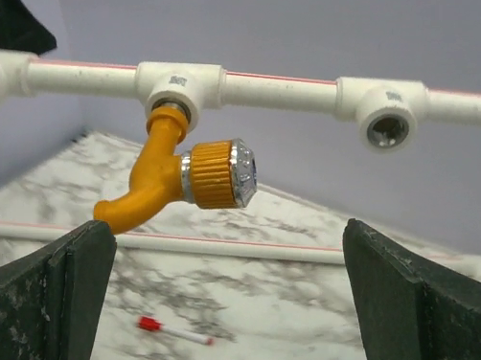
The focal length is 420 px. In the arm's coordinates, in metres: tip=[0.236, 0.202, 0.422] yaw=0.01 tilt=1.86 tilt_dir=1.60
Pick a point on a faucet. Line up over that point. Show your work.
Faucet: pixel (165, 178)
Spot straight below the gripper: below the image
Gap right in the image ≈ -0.034 m
Gap up in the image ≈ 0.072 m
Image right, in the arm's axes = (cos(yaw), sin(yaw)) = (cos(0.01), sin(0.01)) = (1.000, 0.010)
Image up, in the arm's axes = (-sin(yaw), cos(yaw)) = (-0.010, 1.000)
Move = gap right × image right + gap up × image up = -0.034 × (1.000, 0.010) + 0.072 × (-0.010, 1.000) = (-0.035, 0.072) m
New position = tip + move = (0.236, 0.202) + (-0.035, 0.072) = (0.201, 0.274) m
Distance to move = √((-0.035)² + 0.072²) = 0.080 m
Already lined up (within 0.02 m)? 0.080 ≥ 0.02, so no
